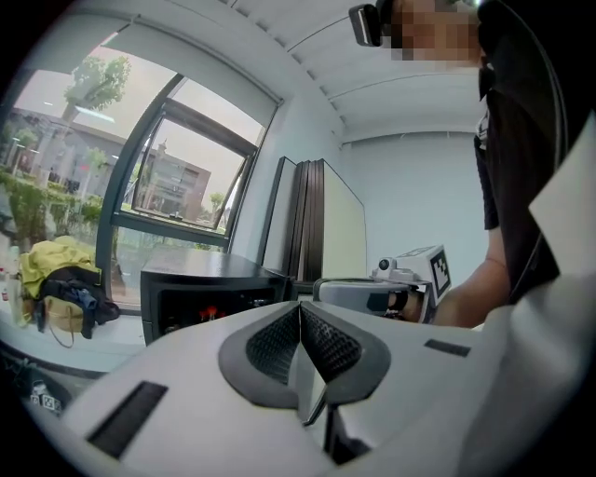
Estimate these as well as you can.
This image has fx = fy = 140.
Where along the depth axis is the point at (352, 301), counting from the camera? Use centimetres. 13.8 centimetres
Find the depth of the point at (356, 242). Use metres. 1.161 metres
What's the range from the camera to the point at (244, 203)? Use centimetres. 105.7 centimetres
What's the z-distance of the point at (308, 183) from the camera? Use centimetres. 91.3 centimetres
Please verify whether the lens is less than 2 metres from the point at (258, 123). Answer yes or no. yes
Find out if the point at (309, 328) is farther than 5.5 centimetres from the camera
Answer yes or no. yes
